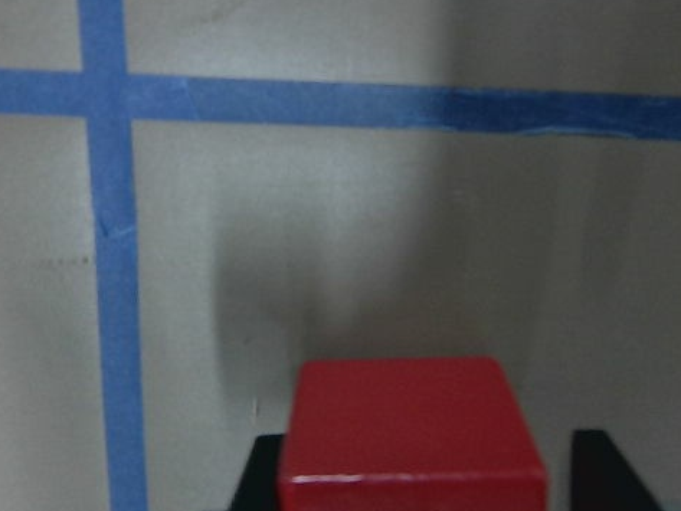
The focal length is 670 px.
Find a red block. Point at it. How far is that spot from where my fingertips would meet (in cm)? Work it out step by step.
Where the fingertips would meet: at (428, 463), depth ≈ 16.0 cm
Red block: at (412, 465), depth ≈ 12.3 cm
Forward = object depth - fingertip depth = 12.3 - 16.0 = -3.7 cm
Right of the fingertips ≈ -0.6 cm
Down from the fingertips ≈ -1.3 cm
Total distance = sqrt(forward^2 + right^2 + down^2) = sqrt((-3.7)^2 + (-0.6)^2 + (-1.3)^2) = 4.0 cm
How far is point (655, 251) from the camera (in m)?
0.159
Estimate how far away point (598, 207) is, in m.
0.156
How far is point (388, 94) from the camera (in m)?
0.149
